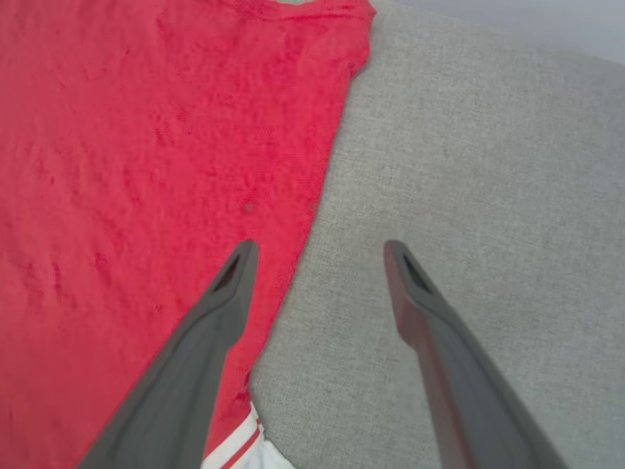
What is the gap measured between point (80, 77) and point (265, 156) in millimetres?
153

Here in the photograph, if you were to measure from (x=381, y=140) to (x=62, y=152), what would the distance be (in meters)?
0.224

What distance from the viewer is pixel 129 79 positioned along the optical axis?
0.227 metres

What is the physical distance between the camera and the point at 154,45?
233 millimetres

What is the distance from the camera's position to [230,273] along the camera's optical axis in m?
0.093

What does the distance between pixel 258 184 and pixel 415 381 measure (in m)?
0.164

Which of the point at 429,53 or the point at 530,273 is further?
the point at 429,53

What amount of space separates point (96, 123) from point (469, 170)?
0.864 ft

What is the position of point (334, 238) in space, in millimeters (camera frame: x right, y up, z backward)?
(15, -2, -210)

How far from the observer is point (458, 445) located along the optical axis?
0.058m

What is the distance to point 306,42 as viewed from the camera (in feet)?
0.766

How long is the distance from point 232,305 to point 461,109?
0.721 feet

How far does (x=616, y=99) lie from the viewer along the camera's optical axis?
23.2cm

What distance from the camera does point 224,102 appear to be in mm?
224

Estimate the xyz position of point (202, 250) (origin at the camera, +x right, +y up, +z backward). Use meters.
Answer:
(-0.071, -0.010, -0.209)

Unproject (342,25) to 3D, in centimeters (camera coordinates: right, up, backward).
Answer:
(2.3, 15.9, -23.7)

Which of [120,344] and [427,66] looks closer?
[120,344]

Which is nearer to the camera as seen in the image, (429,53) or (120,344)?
(120,344)

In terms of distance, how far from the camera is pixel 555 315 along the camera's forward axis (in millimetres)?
205

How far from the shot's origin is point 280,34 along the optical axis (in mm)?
235

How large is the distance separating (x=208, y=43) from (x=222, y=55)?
0.61 inches
